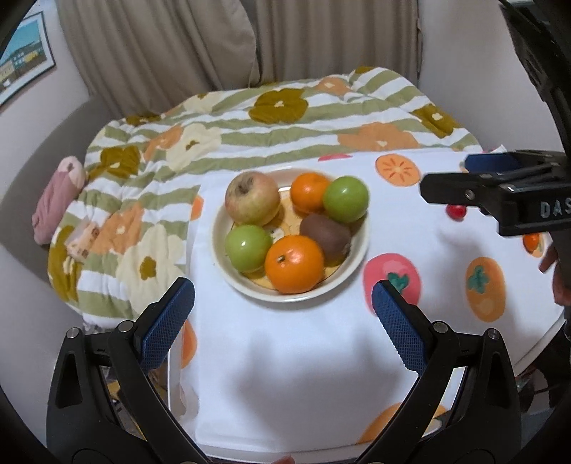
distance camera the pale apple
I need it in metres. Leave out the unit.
0.254

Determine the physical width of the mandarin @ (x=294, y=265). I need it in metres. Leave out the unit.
0.058

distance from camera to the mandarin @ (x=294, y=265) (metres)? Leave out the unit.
0.201

